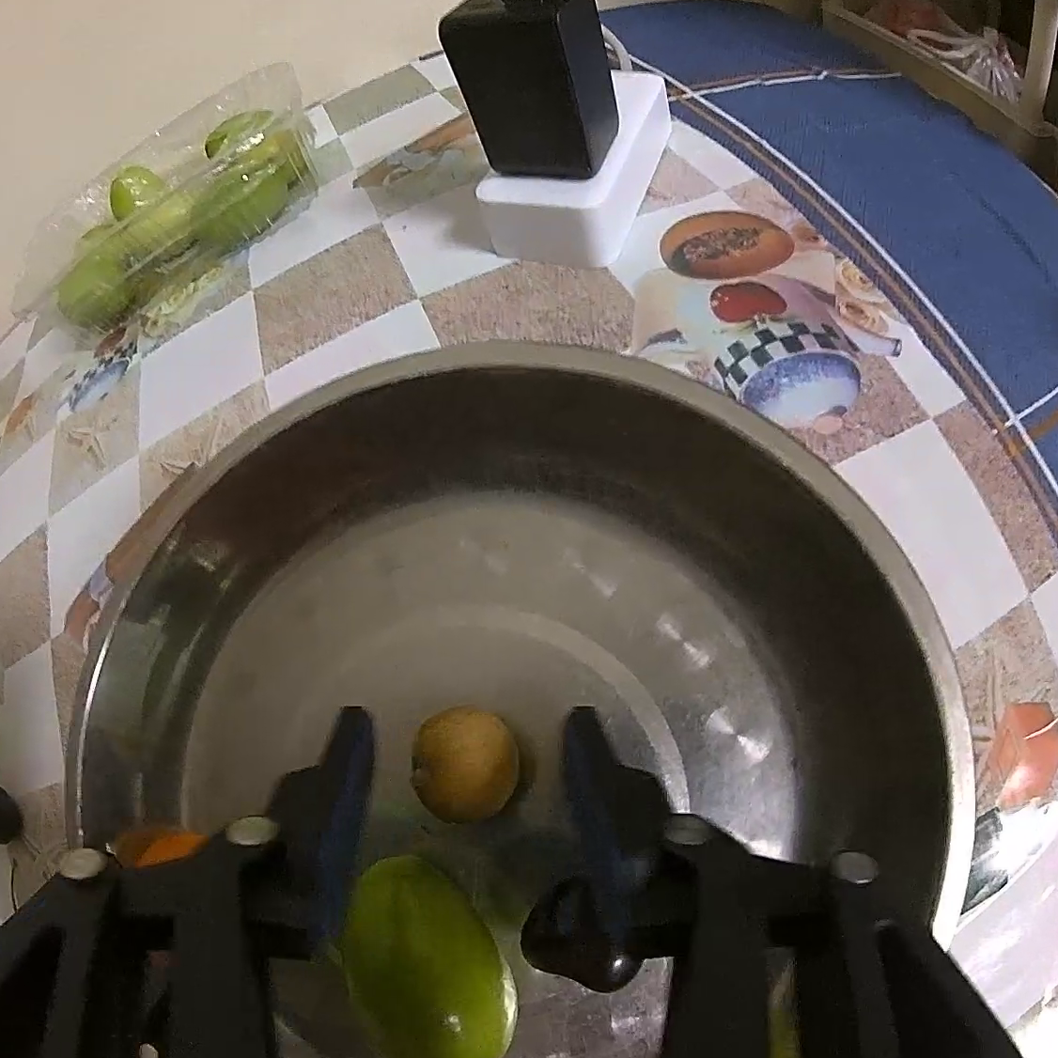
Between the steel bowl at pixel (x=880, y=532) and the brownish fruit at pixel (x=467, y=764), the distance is 10.2 cm.
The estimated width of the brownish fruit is 2.5 cm.
